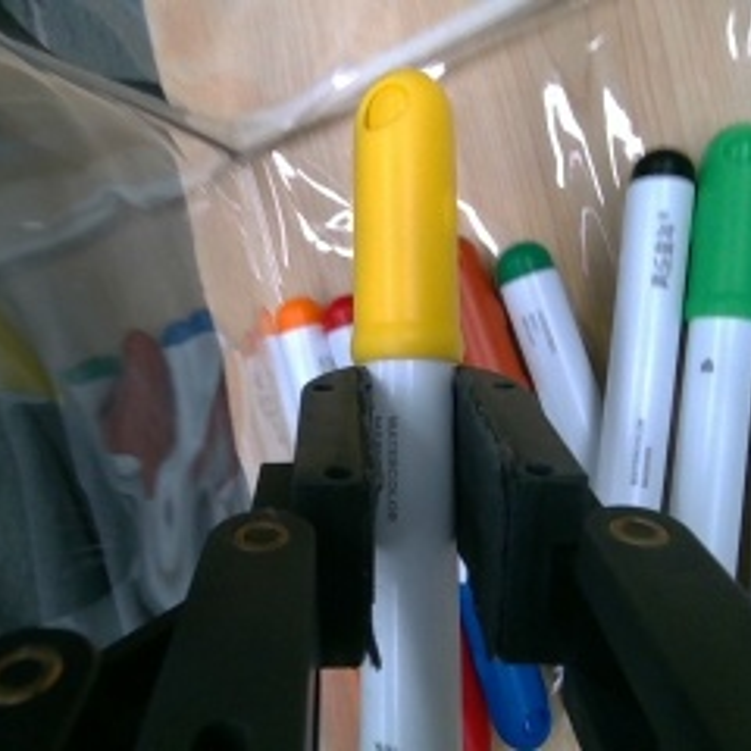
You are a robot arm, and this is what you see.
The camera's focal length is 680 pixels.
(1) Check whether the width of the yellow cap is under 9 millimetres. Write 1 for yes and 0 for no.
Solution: 0
